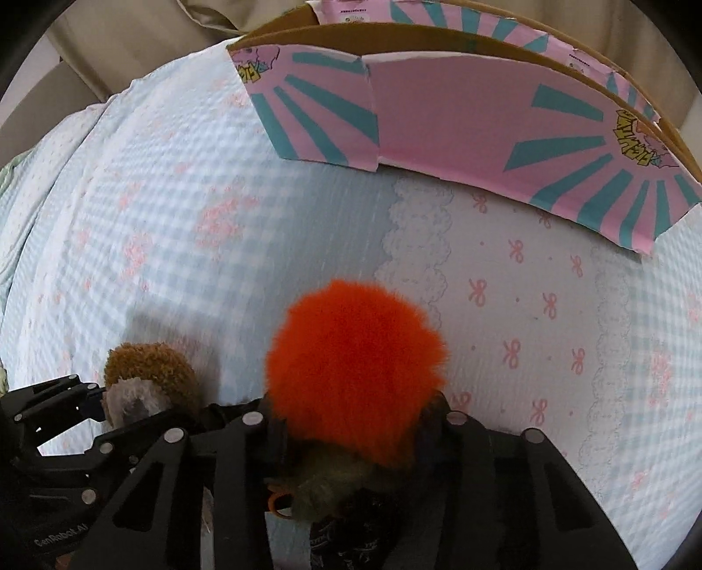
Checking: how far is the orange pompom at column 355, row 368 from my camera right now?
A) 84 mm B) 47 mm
A

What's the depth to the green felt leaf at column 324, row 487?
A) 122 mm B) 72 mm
B

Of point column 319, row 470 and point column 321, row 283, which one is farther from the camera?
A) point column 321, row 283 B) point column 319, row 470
A

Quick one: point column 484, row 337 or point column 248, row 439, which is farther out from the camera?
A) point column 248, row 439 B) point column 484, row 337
B

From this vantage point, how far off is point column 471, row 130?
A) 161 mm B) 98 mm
B

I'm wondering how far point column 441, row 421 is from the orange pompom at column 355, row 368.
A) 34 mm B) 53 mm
A

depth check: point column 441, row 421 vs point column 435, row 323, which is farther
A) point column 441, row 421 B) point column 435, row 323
B

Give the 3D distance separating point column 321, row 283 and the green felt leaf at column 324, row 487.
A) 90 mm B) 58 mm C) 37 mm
A

